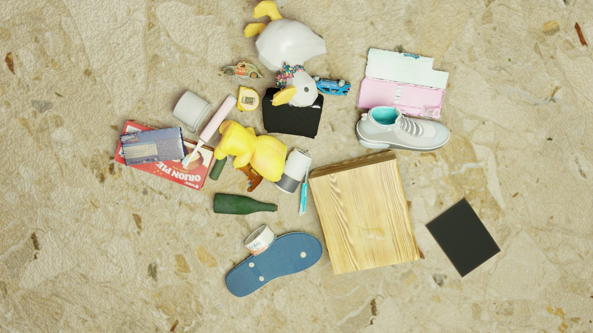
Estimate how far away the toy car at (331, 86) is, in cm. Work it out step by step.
Edges: (313, 78), (350, 85)
Physical span across the view ≈ 10.1 cm
Span in the image = √((350 − 313)² + (85 − 78)²) = 38 px
Focal length ≈ 430 px
Depth = focal length × physical span ÷ span in the image = 430 × 10.1 ÷ 38 = 114.3 cm
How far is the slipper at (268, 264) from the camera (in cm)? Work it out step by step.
Edges: (225, 283), (319, 241)
Physical span across the view ≈ 29.2 cm
Span in the image = √((319 − 225)² + (283 − 241)²) = 103 px
Depth = focal length × physical span ÷ span in the image = 430 × 29.2 ÷ 103 = 121.9 cm
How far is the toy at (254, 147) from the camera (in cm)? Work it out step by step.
Edges: (218, 129), (286, 155)
Physical span across the view ≈ 18.7 cm
Span in the image = √((286 − 218)² + (155 − 129)²) = 73 px
Depth = focal length × physical span ÷ span in the image = 430 × 18.7 ÷ 73 = 110.2 cm
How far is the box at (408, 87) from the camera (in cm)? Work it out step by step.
Edges: (361, 80), (444, 93)
Physical span across the view ≈ 22.6 cm
Span in the image = √((444 − 361)² + (93 − 80)²) = 84 px
Depth = focal length × physical span ÷ span in the image = 430 × 22.6 ÷ 84 = 115.7 cm
